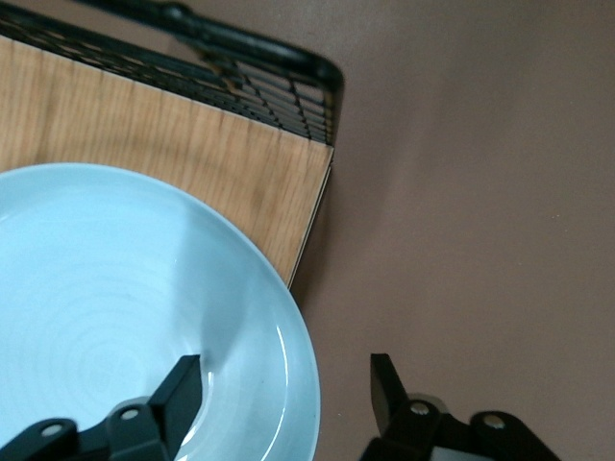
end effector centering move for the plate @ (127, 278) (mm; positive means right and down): -66, -41
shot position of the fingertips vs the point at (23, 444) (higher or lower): higher
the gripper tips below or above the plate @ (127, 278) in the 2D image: below
